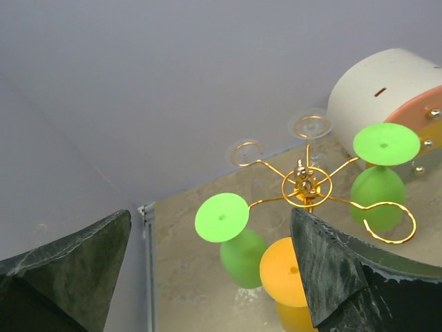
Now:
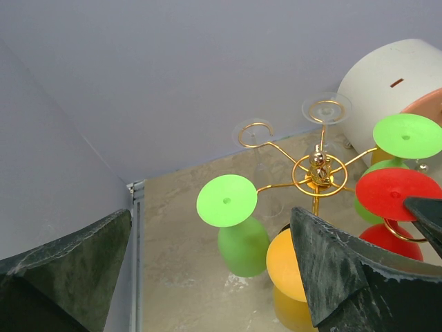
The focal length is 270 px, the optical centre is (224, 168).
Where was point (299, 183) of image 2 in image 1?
[288, 196]
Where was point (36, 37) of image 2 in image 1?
[47, 83]
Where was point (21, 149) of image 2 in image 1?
[38, 184]
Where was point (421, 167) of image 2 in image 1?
[417, 169]
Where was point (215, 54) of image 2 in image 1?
[209, 81]
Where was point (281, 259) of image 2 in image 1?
[272, 268]
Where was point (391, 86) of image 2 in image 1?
[375, 95]
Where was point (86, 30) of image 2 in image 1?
[90, 71]
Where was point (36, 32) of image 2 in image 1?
[47, 78]
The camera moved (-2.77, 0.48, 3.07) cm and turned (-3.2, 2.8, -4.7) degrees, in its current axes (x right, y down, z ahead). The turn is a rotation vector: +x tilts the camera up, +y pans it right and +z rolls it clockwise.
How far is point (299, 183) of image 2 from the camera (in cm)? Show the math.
Same point in image 1: (288, 196)
Lens distortion: small
With the camera's turn undone = (288, 196) rotated by (3.2, -2.8, 4.7) degrees = (272, 185)
Shift in x = 272 - 299 = -27 px
Pixels from centre = 272 - 224 = 48 px
Depth = (focal length * move right - pixels from centre * move ahead) / shift = (270 * (-2.77) - 48 * 3.07) / (-27) = (-747.9 - 147.36) / (-27) = -895.26 / (-27) = 33.2 cm
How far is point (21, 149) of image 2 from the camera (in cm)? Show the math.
Same point in image 1: (38, 184)
Lens distortion: small
With the camera's turn undone = (38, 184) rotated by (3.2, -2.8, 4.7) degrees = (18, 153)
Shift in y = 153 - 149 = 4 px, too small to triangulate
Depth ~ 44.4 cm
